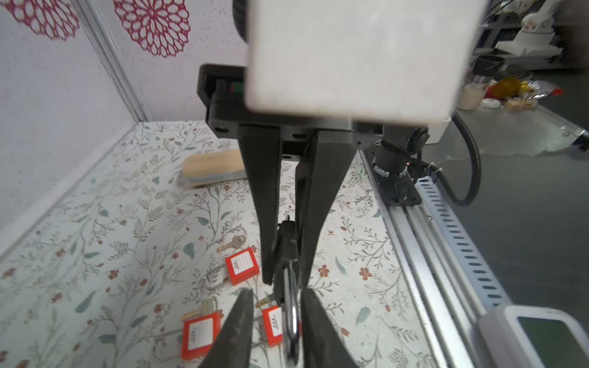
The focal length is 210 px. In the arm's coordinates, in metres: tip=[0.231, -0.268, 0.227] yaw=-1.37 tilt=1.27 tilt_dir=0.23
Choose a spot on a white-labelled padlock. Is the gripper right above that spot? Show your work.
White-labelled padlock: at (242, 266)
Spot straight below the gripper: (275, 301)
Offset right in the picture ≈ -0.071 m
Offset up in the picture ≈ 0.114 m
Picture right, in the arm's axes = (cos(yaw), sin(yaw)) = (cos(-1.37), sin(-1.37)) = (0.199, -0.980)
Picture up, in the arm's axes = (-sin(yaw), cos(yaw)) = (0.980, 0.199)
Move = offset right × picture right + offset up × picture up = -0.071 × (0.199, -0.980) + 0.114 × (0.980, 0.199) = (0.098, 0.092) m
Goal = tip + move = (0.231, -0.268) + (0.098, 0.092) = (0.329, -0.176) m
Distance to move = √(0.098² + 0.092²) = 0.134 m
Lined up (within 0.02 m)? 0.134 ≥ 0.02, so no
